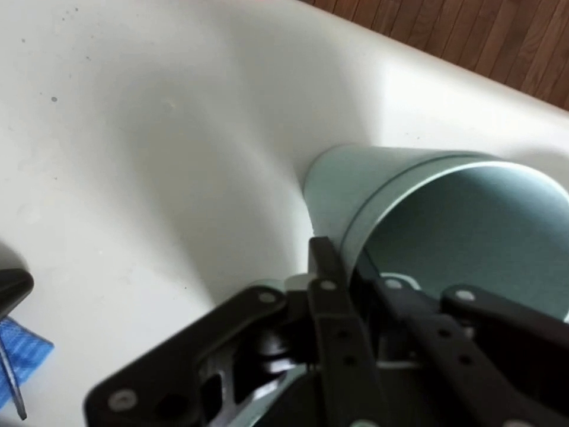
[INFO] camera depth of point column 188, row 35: 23.9 centimeters
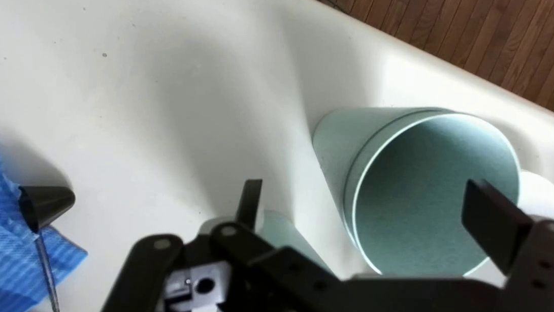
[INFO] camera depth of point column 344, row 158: 19.7 centimeters
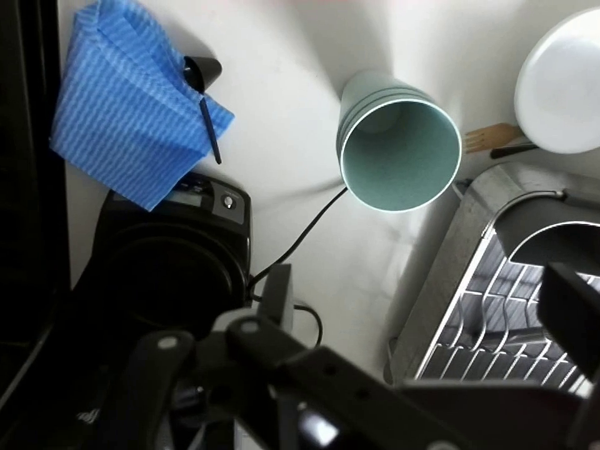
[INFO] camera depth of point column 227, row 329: 11.6 centimeters
